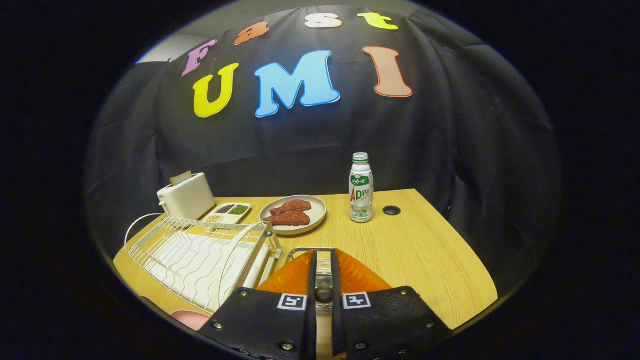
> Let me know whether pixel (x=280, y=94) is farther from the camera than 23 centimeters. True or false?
True.
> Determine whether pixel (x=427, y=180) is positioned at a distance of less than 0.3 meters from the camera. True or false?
False.
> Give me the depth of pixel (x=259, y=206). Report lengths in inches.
22.8 inches.
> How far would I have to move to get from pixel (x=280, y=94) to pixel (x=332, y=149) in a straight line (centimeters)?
33.4 centimeters.
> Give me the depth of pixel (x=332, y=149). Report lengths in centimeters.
58.4 centimeters.
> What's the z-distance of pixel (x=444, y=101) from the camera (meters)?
0.453 meters.
